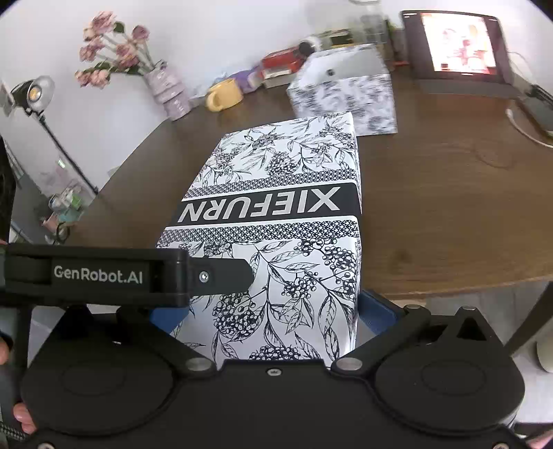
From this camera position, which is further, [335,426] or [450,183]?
[450,183]

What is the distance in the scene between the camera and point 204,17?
2.197ft

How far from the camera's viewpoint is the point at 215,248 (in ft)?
0.509

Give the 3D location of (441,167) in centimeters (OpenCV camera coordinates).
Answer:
(26.6, -9.2, 33.1)

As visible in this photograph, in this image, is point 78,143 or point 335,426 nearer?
point 335,426

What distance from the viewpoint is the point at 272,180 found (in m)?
0.184

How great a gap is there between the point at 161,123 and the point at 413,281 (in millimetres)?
1196

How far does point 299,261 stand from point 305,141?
0.391ft

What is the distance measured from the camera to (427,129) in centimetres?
41.6

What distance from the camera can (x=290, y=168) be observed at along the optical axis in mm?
187

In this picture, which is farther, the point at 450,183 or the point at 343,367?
the point at 450,183

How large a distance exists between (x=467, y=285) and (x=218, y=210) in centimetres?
24.7

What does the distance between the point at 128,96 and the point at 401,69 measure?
118.6cm

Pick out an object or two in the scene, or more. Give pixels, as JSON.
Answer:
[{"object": "floor lamp", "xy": [35, 93]}, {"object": "matching open box", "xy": [345, 89]}]

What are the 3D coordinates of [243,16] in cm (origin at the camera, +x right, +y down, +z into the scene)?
(-9.1, -70.4, 64.7)

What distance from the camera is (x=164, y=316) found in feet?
0.312

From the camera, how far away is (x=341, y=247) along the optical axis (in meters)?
0.128

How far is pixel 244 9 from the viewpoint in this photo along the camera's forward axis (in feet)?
2.049
